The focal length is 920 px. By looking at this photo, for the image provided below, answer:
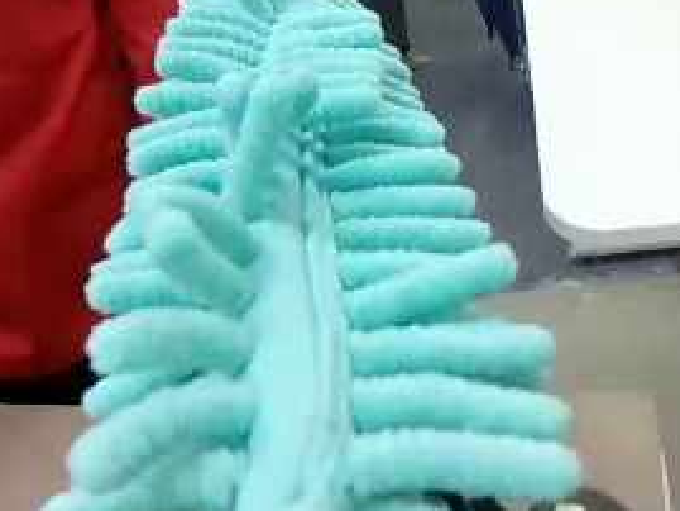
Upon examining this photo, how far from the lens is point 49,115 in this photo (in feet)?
2.040

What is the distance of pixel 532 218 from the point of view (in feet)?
6.221

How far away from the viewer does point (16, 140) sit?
62.2cm

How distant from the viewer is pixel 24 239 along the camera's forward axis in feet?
2.122

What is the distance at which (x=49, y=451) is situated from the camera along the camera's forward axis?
1.653 feet

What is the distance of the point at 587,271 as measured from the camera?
5.676ft

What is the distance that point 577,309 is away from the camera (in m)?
1.646

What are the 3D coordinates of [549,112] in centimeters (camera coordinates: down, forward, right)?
(-10.8, 68.7, 16.4)

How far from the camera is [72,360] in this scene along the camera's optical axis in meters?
0.717

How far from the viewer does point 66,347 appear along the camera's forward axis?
2.326 feet

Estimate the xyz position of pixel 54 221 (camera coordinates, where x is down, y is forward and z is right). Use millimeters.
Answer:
(-23, 653, -211)
